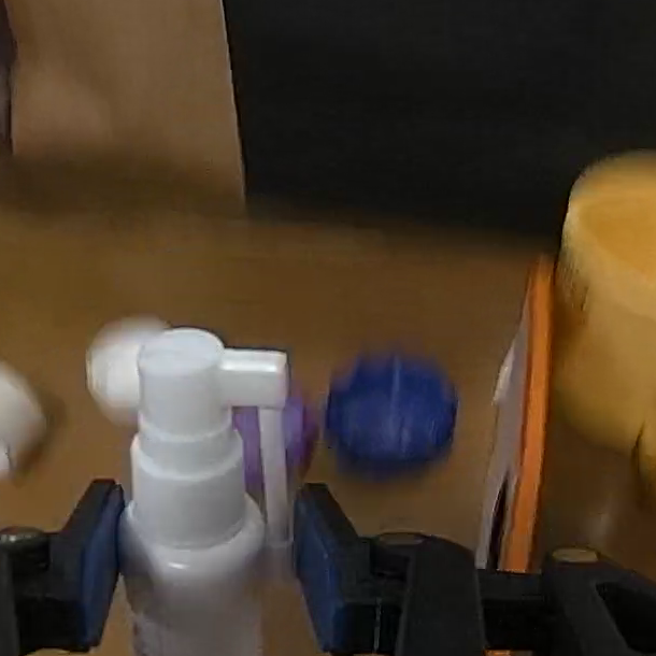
An arrow in the image starts at the yellow mug and ends at the blue lid. Ignoring vertical movement, which way does it point, right or left?
Answer:
left
In the picture, if the white spray bottle at x=193, y=525 slid a little to the right, would the sideways gap between the white spray bottle at x=193, y=525 and the blue lid widen?
Answer:
no
If the camera swivels sideways, in which direction, right or left, is the white spray bottle at x=193, y=525 lost before it is ever centred?
Answer:
right
Sweeping your gaze down the frame from its upper edge, which would you notice first, the white spray bottle at x=193, y=525 or the yellow mug?
Answer:
the yellow mug
Is `depth(the yellow mug) - depth(the white spray bottle at x=193, y=525)` positive or negative?
Answer:
positive
Suppose one were moved onto the camera's line of sight to the other, both keeping their distances. Which of the blue lid or the white spray bottle at x=193, y=525 would be blocked?
Answer:
the blue lid
